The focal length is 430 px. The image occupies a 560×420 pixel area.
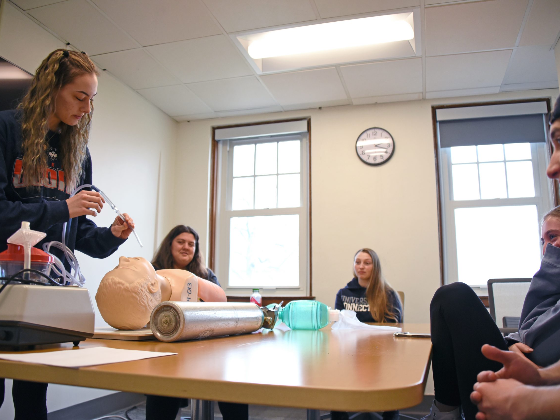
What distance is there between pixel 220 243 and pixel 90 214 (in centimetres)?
338

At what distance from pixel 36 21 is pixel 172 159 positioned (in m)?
1.92

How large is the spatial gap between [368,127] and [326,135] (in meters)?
0.42

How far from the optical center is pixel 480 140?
394 centimetres

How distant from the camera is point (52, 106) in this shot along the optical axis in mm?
1268

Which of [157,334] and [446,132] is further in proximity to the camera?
[446,132]

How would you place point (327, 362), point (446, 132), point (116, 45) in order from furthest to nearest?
point (446, 132), point (116, 45), point (327, 362)

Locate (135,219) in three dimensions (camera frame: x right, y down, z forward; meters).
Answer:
(-1.30, 0.08, 3.85)

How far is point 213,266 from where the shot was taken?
4.41 m

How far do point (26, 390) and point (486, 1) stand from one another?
3065mm

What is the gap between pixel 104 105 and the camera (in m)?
3.48

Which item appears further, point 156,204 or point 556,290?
point 156,204

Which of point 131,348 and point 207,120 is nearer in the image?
point 131,348

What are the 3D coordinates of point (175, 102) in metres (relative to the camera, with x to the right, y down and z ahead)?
(-1.03, -1.05, 4.18)

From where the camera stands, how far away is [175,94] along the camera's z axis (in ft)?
13.1

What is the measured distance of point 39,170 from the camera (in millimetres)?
1174

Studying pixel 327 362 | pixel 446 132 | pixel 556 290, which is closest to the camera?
pixel 327 362

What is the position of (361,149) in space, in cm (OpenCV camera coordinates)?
(79, -59, 413)

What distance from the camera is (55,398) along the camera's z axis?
2.76 m

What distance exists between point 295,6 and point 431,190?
6.87 feet

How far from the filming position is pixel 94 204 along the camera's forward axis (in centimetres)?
112

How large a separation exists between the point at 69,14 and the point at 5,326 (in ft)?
8.87

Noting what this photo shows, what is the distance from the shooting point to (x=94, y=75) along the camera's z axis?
4.38 ft
